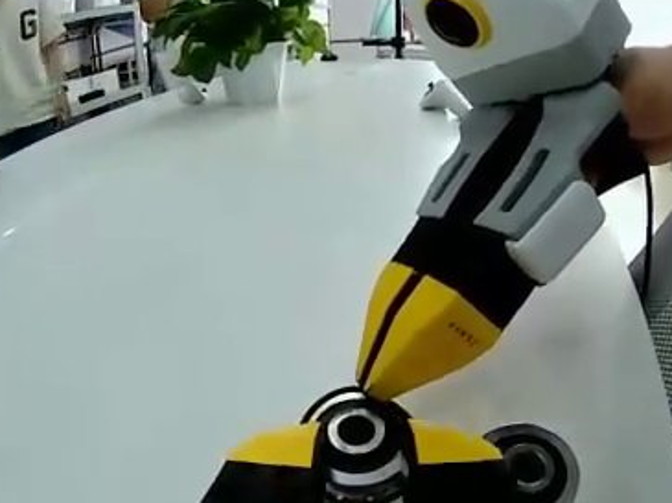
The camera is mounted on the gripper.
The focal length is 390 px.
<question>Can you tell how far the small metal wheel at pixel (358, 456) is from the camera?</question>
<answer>4.6 inches</answer>
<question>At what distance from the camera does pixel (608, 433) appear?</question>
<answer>4.9 inches</answer>
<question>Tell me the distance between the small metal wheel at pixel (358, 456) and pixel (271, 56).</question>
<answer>30.3 inches</answer>
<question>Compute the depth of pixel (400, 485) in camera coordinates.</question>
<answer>4.5 inches</answer>
